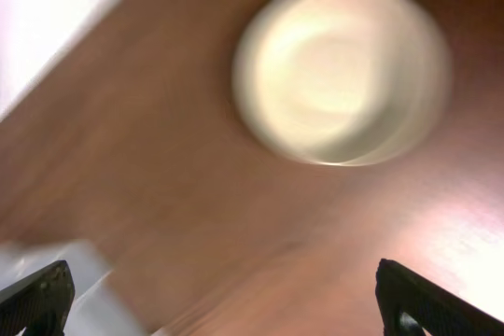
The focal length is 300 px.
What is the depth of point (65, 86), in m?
0.437
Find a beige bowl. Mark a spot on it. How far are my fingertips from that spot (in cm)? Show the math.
Where the fingertips would meet: at (216, 278), depth ≈ 9.5 cm
Beige bowl: at (342, 76), depth ≈ 37.8 cm
Ahead = object depth - fingertip depth = 37.8 - 9.5 = 28.3 cm
Right of the fingertips ≈ 15.6 cm
Down from the fingertips ≈ -14.9 cm
Straight-line distance = sqrt(ahead^2 + right^2 + down^2) = sqrt(28.3^2 + 15.6^2 + (-14.9)^2) = 35.6 cm
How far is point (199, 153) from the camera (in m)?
0.406
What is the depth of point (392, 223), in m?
0.370
